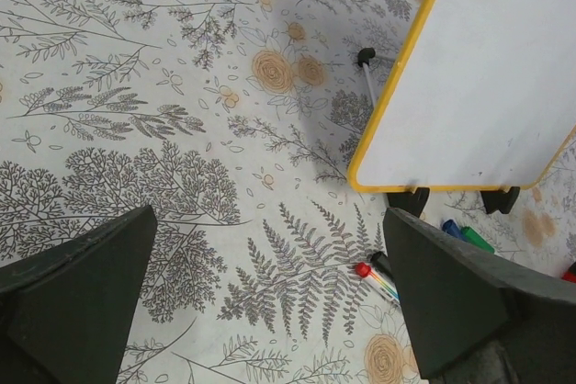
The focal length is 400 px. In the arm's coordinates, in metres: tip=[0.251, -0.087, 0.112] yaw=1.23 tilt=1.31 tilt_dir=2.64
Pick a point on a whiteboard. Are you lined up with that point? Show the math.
Whiteboard: at (536, 16)
Spot straight below the gripper: (176, 257)
Error right in the image ≈ 0.209 m
Error up in the image ≈ 0.173 m
Image right, in the arm's axes = (cos(yaw), sin(yaw)) = (cos(1.23), sin(1.23)) = (0.334, 0.942)
Image up, in the arm's axes = (-sin(yaw), cos(yaw)) = (-0.942, 0.334)
Move = error right × image right + error up × image up = 0.209 × (0.334, 0.942) + 0.173 × (-0.942, 0.334) = (-0.093, 0.255) m
Goal = tip + move = (0.251, -0.087) + (-0.093, 0.255) = (0.158, 0.168) m
Length of the move = √((-0.093)² + 0.255²) = 0.271 m
Lined up (within 0.02 m)? 0.271 ≥ 0.02, so no
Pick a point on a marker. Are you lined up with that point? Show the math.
Marker: at (377, 280)
Spot straight below the gripper: (176, 257)
Error right in the image ≈ 0.162 m
Error up in the image ≈ -0.004 m
Image right, in the arm's axes = (cos(yaw), sin(yaw)) = (cos(1.23), sin(1.23)) = (0.334, 0.942)
Image up, in the arm's axes = (-sin(yaw), cos(yaw)) = (-0.942, 0.334)
Move = error right × image right + error up × image up = 0.162 × (0.334, 0.942) + (-0.004) × (-0.942, 0.334) = (0.058, 0.151) m
Goal = tip + move = (0.251, -0.087) + (0.058, 0.151) = (0.309, 0.064) m
Length of the move = √(0.058² + 0.151²) = 0.162 m
Lined up (within 0.02 m)? 0.162 ≥ 0.02, so no
